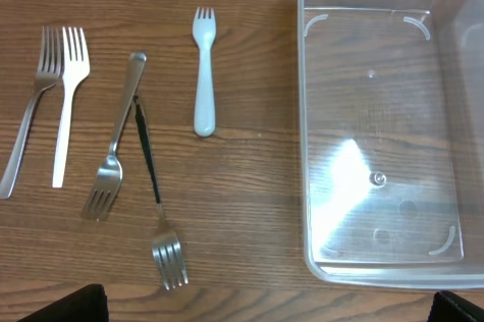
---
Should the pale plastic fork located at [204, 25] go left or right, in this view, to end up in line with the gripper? right
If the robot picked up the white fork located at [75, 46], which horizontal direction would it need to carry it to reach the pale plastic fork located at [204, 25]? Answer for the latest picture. right
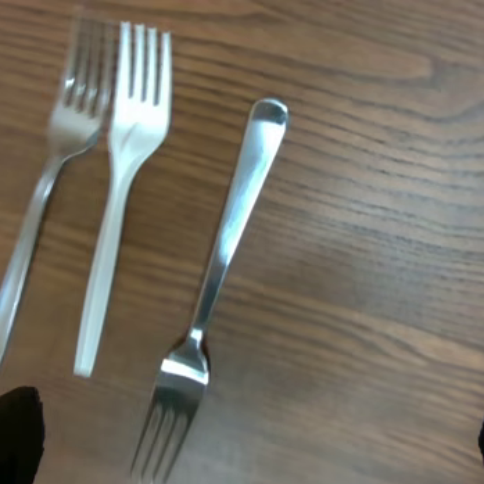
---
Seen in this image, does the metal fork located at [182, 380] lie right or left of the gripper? left
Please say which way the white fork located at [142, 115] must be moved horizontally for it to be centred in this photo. right
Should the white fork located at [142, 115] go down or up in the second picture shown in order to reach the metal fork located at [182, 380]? down
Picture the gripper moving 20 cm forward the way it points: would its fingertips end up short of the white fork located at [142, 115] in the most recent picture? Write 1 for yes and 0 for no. 0
